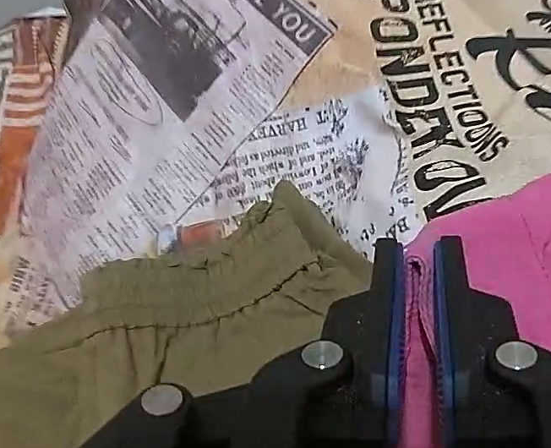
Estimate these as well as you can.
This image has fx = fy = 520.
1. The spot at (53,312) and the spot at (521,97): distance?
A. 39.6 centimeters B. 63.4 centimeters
A
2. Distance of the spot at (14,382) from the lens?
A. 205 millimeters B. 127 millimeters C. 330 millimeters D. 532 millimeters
C
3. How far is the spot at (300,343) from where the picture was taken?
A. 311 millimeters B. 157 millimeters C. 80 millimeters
A
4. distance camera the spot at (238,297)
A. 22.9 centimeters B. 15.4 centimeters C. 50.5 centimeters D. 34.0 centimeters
D
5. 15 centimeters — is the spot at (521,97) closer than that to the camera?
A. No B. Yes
A
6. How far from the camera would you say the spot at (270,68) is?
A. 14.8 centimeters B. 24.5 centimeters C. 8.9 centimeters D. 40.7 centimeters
D
